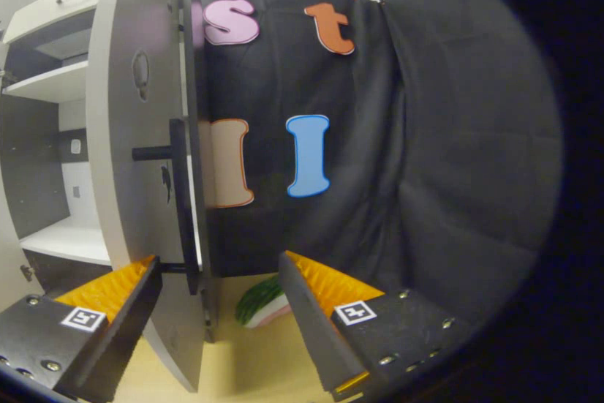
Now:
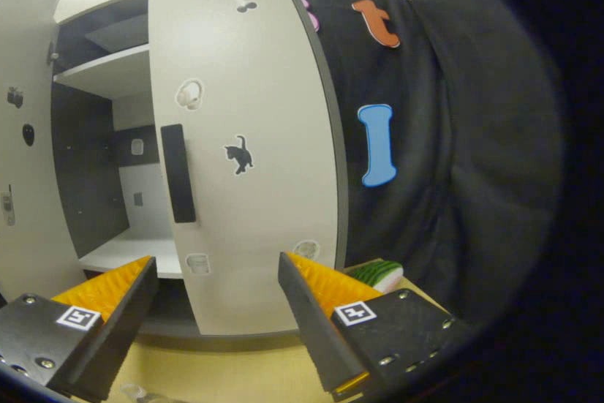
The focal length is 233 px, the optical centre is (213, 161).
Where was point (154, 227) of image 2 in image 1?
[88, 218]
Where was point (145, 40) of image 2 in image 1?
[87, 50]
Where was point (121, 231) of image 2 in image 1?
[61, 218]
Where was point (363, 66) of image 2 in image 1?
[302, 73]
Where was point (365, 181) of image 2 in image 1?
[291, 191]
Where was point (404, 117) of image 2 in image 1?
[344, 128]
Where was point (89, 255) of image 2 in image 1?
[29, 238]
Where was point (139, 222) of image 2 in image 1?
[77, 212]
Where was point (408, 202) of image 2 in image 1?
[343, 216]
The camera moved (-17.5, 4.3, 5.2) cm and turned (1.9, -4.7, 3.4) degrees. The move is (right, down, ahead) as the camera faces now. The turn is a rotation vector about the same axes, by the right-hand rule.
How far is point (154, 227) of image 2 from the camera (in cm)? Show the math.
In image 1: (88, 218)
Lens distortion: too large to triangulate
Depth by eye ≈ 59.6 cm
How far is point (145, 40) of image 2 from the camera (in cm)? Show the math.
In image 1: (87, 50)
Lens distortion: too large to triangulate
Depth by eye ≈ 58.0 cm
